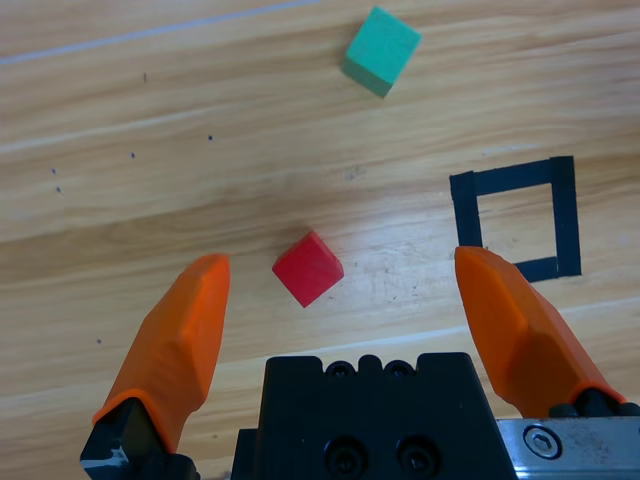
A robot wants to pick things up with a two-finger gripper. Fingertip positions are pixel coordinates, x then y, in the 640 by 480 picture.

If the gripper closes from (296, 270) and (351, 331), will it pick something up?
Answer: No

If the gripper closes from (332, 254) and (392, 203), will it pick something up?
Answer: No

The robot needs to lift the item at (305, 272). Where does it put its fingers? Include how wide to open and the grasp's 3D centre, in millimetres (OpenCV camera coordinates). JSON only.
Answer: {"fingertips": [[279, 286], [340, 239]], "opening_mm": 64, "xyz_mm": [-8, 17, 326]}

